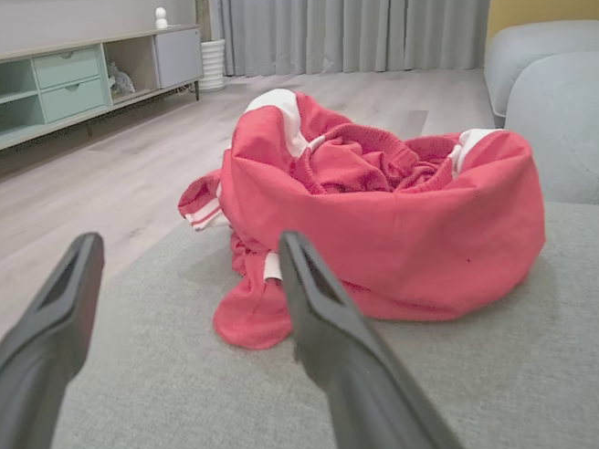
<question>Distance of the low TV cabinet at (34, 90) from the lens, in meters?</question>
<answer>1.713 m</answer>
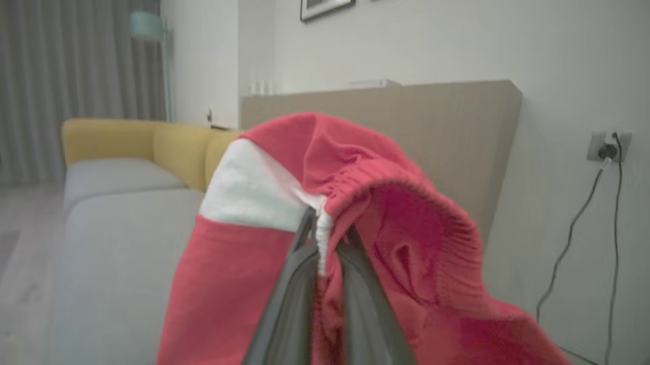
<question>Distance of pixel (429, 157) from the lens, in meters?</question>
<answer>0.828 m</answer>
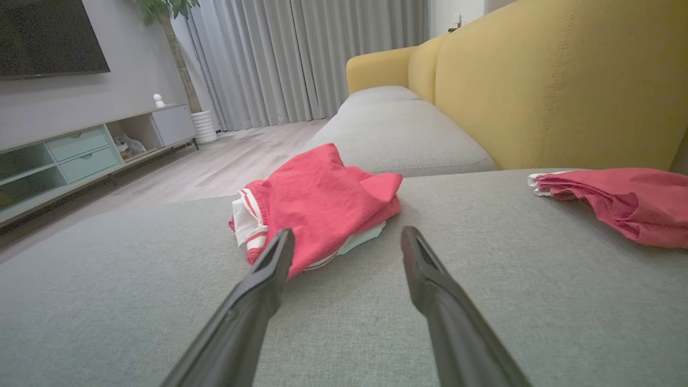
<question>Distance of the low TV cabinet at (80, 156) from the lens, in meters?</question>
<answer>1.750 m</answer>
